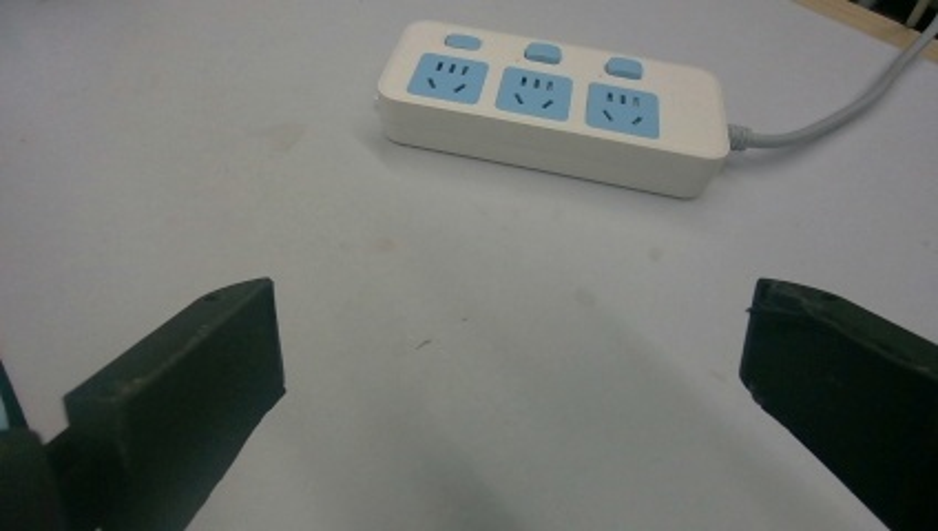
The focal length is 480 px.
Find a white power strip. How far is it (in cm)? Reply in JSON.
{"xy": [585, 113], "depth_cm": 22.1}
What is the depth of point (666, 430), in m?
0.172
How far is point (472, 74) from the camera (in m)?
0.231
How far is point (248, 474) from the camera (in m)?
0.155
